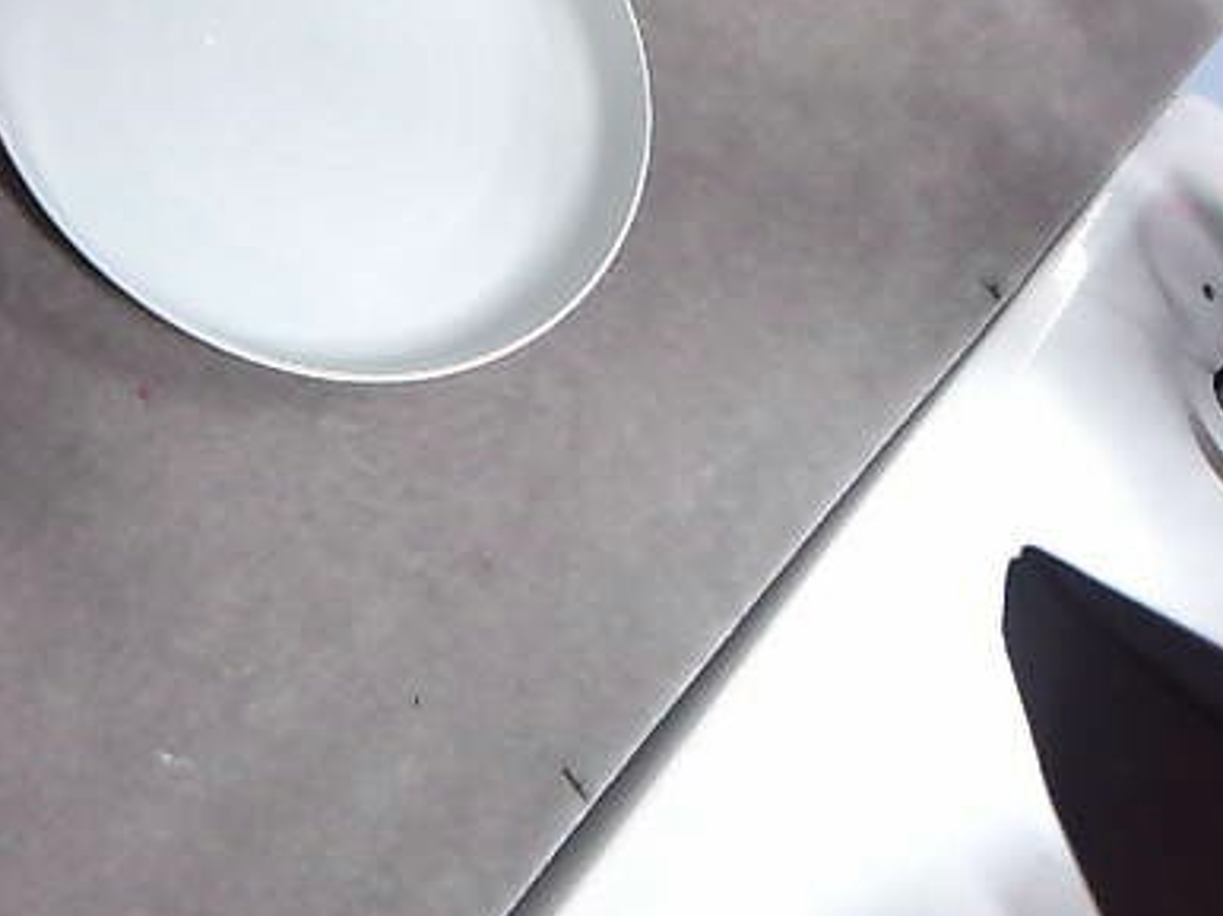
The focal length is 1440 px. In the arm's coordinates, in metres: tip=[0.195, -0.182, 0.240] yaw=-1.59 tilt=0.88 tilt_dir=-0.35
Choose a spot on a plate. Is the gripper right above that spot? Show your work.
Plate: pixel (315, 74)
Where the gripper would land: (100, 818)
Error right in the image ≈ 0.032 m
Error up in the image ≈ 0.187 m
Image right, in the arm's axes = (cos(yaw), sin(yaw)) = (cos(-1.59), sin(-1.59)) = (-0.019, -1.000)
Image up, in the arm's axes = (-sin(yaw), cos(yaw)) = (1.000, -0.019)
Move = error right * image right + error up * image up = 0.032 * (-0.019, -1.000) + 0.187 * (1.000, -0.019) = (0.186, -0.036) m
Goal = tip + move = (0.195, -0.182) + (0.186, -0.036) = (0.381, -0.218) m
Length of the move = sqrt(0.186^2 + (-0.036)^2) = 0.189 m
Lined up (within 0.02 m)? 0.189 >= 0.02, so no
